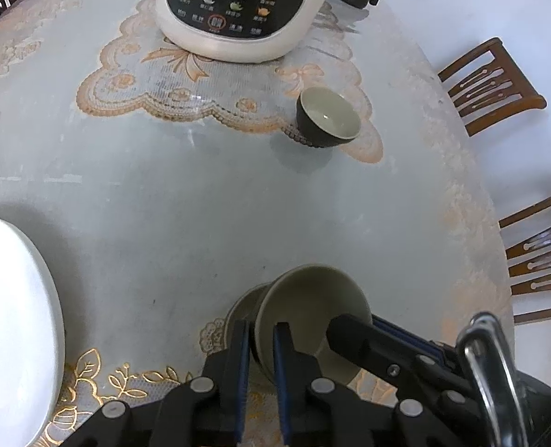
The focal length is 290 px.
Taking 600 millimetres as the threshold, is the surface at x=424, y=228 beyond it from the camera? No
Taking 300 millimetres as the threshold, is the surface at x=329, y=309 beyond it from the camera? No
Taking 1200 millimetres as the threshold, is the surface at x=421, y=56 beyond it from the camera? No
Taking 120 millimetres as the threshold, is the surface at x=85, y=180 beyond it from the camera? Yes
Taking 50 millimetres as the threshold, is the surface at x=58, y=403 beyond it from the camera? Yes
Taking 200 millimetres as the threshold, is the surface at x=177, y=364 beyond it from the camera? No
